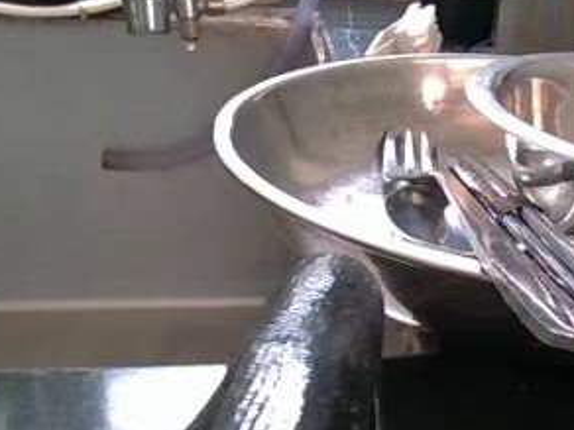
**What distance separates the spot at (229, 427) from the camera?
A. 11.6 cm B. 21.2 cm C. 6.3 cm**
C. 6.3 cm

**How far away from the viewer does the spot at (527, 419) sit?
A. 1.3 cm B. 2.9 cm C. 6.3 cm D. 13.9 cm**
D. 13.9 cm

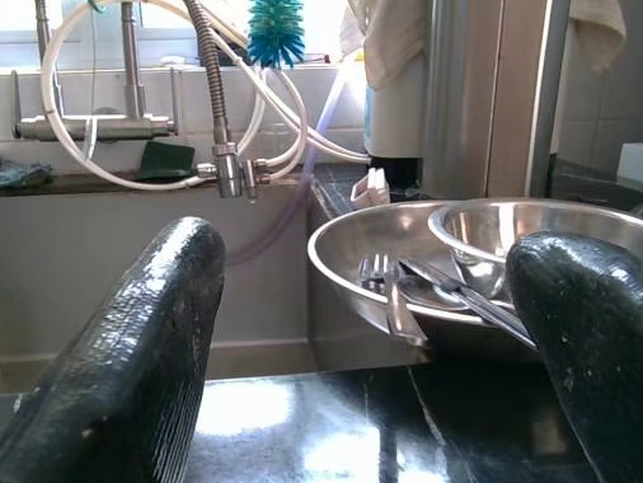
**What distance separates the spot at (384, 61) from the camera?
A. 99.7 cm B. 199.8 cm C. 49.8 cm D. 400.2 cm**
C. 49.8 cm

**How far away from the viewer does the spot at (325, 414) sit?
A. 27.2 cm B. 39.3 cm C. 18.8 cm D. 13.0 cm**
C. 18.8 cm

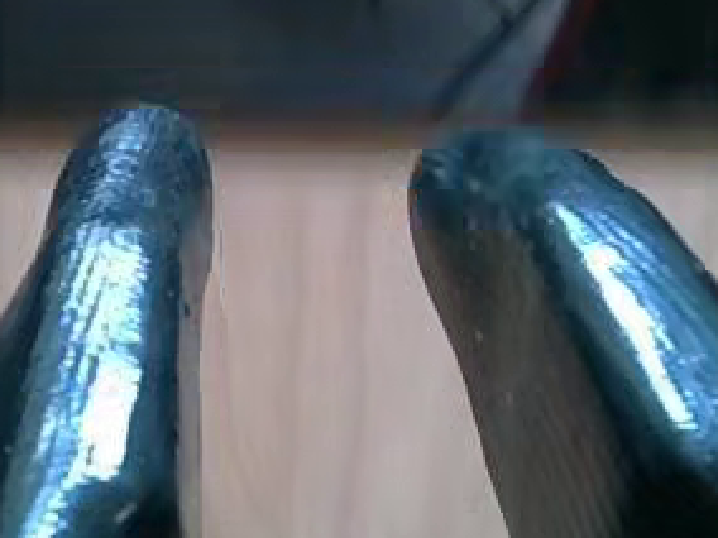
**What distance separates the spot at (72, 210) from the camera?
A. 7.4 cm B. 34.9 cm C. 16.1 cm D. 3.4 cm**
A. 7.4 cm

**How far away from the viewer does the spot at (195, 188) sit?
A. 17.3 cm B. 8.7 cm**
B. 8.7 cm

